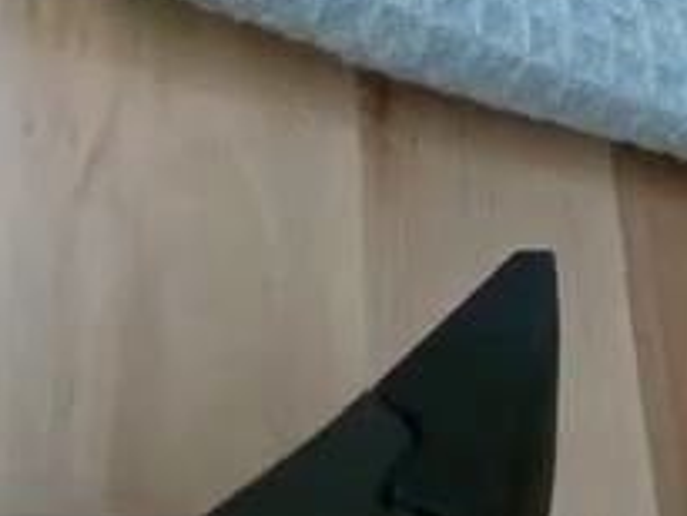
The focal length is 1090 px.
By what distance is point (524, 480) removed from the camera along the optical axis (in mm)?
70

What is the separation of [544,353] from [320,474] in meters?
0.024

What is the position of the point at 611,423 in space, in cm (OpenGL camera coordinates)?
(3.9, -2.4, -15.8)

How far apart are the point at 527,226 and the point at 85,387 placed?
2.62 inches

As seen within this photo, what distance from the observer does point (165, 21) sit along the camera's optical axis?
14.9cm

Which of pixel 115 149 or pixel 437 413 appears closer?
pixel 437 413

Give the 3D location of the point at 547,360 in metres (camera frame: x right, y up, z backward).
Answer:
(0.016, -0.008, -0.083)

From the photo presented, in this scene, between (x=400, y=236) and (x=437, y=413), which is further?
(x=400, y=236)

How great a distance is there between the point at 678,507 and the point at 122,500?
3.12 inches

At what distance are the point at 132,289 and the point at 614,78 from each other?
7.6cm

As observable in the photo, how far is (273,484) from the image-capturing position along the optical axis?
0.068m

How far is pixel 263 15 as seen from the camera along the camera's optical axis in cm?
14.5

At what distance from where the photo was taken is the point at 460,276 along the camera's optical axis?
0.510 feet

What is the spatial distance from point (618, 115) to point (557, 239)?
0.021 m

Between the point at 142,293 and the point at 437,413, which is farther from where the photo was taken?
the point at 142,293

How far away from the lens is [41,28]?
0.465 feet

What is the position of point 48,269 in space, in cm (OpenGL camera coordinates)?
(-3.3, -0.1, -13.4)

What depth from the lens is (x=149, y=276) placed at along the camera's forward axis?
0.139 metres

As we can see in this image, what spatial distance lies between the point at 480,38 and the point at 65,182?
0.058 m

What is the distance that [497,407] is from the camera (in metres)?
0.074

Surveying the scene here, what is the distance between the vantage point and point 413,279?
15.2 cm
